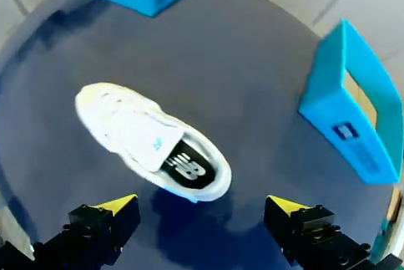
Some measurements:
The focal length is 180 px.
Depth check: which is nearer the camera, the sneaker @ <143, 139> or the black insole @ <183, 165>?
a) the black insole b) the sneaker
b
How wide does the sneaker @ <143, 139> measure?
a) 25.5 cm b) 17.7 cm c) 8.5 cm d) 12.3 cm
c
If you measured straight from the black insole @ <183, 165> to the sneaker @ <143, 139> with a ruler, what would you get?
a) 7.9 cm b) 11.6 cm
a
